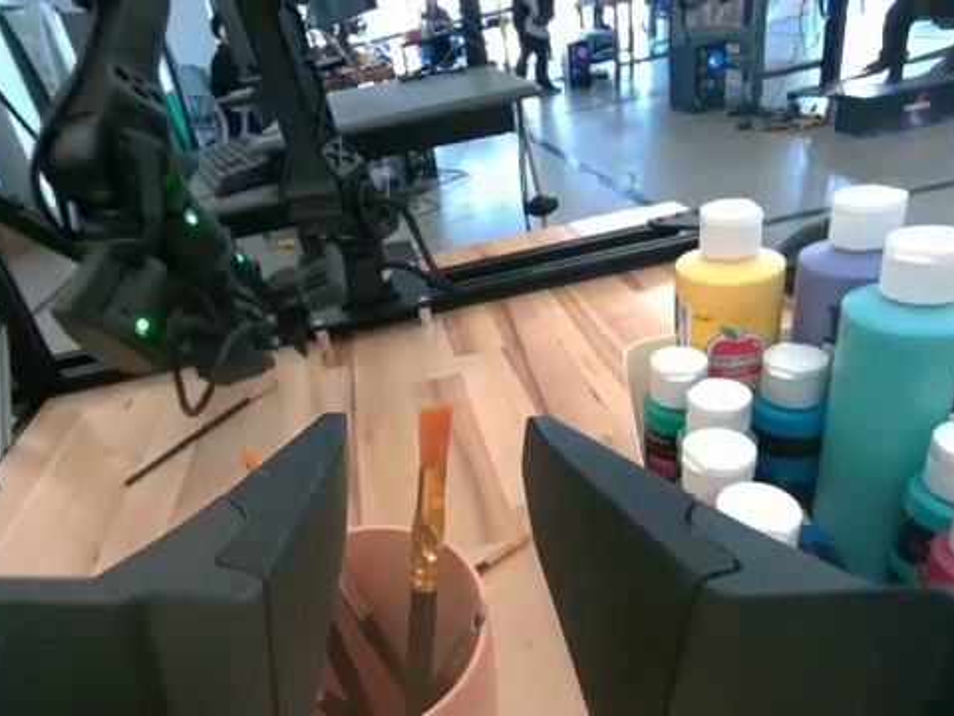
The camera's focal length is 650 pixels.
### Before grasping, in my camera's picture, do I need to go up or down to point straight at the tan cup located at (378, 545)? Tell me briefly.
Down, in the image.

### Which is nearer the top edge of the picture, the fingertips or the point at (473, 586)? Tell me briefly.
The fingertips are nearer the top of the picture than the point at (473, 586).

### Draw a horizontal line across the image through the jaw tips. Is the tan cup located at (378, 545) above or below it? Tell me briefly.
In the image, the tan cup located at (378, 545) is below the jaw tips.

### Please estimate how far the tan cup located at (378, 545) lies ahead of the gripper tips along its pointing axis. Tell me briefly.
It's 0.089 m.

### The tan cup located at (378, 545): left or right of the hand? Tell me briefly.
Going by the photo, left.

